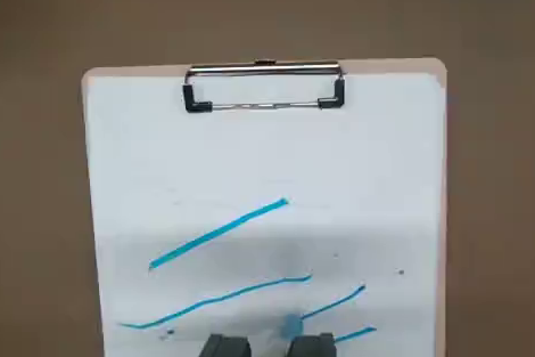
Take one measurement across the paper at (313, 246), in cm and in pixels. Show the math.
Physical span ~ 21.7 cm
Endpoints: (96, 246), (438, 246)
Span in pixels = 438 - 96 = 342 px
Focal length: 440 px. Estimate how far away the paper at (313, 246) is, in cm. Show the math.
Depth = focal length * physical span / span in pixels = 440 * 21.7 / 342 = 27.9 cm
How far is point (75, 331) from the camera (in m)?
0.282
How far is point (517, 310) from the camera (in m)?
0.290
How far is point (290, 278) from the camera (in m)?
0.281
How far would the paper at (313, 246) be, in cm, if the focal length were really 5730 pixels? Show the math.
Depth = focal length * physical span / span in pixels = 5730 * 21.7 / 342 = 363.6 cm
